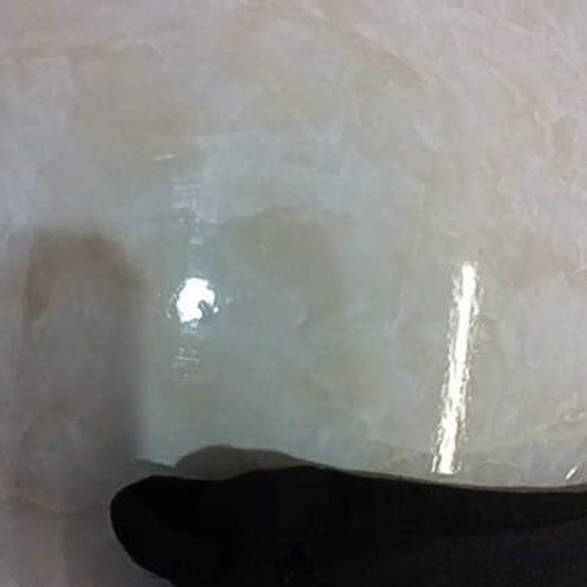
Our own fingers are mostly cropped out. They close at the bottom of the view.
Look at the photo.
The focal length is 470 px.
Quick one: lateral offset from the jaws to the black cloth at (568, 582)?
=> Right 12 cm
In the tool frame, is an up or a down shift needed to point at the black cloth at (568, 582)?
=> Down
